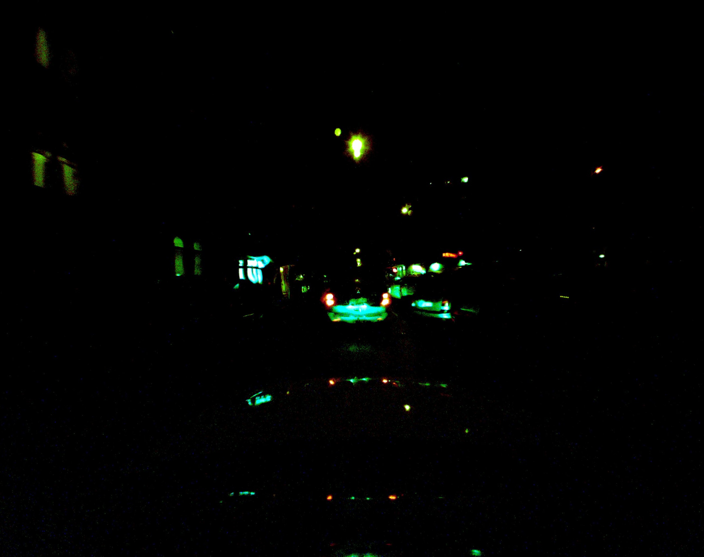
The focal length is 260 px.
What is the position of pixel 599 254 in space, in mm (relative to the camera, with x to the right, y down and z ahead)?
(12546, -1127, 13611)

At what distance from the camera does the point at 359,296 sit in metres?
7.59

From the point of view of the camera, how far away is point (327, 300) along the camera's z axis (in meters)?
7.69

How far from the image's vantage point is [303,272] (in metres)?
52.5

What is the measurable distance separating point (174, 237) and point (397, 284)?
39.1 ft

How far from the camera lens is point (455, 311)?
5.93m

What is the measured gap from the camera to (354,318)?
7.49 meters

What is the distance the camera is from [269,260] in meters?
21.1

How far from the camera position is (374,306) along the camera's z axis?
7559 mm

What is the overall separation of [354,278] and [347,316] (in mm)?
1097

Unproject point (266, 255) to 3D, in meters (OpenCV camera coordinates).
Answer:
(-7.92, -1.87, 23.12)

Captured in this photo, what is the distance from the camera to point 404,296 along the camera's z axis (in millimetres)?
13888

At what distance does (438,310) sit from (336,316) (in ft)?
9.79

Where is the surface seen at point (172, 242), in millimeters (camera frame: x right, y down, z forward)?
(-8031, -1471, 11455)

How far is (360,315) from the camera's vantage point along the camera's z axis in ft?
24.6
